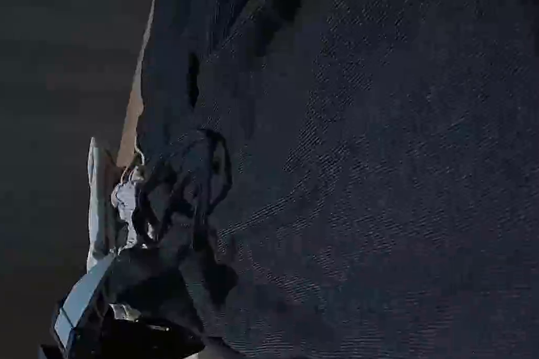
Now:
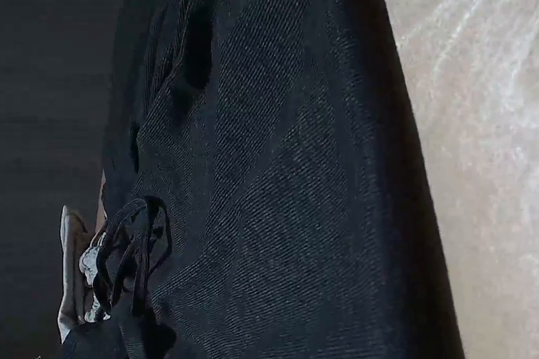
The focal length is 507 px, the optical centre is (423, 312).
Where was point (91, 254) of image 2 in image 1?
[126, 188]
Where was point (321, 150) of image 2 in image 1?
[460, 91]
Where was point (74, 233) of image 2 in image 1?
[104, 167]
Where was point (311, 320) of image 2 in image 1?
[434, 263]
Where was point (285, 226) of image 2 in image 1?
[403, 167]
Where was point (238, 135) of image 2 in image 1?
[342, 70]
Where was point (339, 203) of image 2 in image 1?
[485, 147]
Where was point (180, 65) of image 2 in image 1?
out of view
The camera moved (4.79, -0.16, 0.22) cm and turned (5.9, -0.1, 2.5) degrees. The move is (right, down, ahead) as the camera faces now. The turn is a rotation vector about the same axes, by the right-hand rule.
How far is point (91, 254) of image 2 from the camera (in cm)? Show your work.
Same point in image 1: (126, 188)
Lens distortion: too large to triangulate
Estimated depth ~ 55.5 cm
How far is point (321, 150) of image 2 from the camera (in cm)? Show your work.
Same point in image 1: (460, 91)
Lens distortion: small
Corrected for the turn = (460, 91) rotated by (-5.9, 0.1, -2.5) degrees = (451, 149)
Shift in x = 451 - 321 = 130 px
Pixels from centre = 451 - 423 = 28 px
Depth = (focal length * move right - pixels from centre * move ahead) / shift = (507 * 4.79 - 28 * 0.22) / 130 = (2428.53 - 6.16) / 130 = 2422.37 / 130 = 18.6 cm
